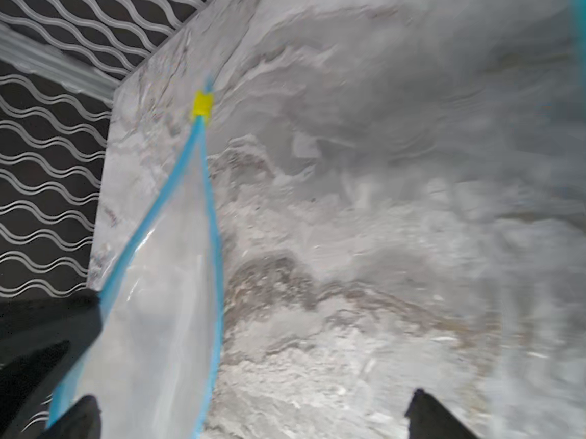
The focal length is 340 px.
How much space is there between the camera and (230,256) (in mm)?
314

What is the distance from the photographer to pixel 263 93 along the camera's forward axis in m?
0.32

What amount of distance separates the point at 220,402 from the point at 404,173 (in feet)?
0.75

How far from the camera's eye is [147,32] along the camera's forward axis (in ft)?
1.75

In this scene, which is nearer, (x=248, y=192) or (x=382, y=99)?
(x=382, y=99)

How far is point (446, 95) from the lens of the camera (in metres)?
0.21

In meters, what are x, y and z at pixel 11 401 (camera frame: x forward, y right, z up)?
(0.110, -0.099, -0.060)

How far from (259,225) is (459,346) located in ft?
0.56

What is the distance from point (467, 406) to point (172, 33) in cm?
55.1

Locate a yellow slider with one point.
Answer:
(202, 104)

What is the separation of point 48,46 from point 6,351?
26.18 inches

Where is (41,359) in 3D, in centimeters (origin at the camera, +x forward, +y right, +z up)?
(11.8, -9.5, -4.9)

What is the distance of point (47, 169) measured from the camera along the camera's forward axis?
0.57 metres

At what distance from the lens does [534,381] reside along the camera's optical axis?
16.5cm

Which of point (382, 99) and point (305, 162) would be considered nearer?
point (382, 99)

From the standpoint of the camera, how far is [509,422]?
0.549ft

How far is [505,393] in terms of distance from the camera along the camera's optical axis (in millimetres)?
170

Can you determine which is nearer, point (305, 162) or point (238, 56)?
point (305, 162)
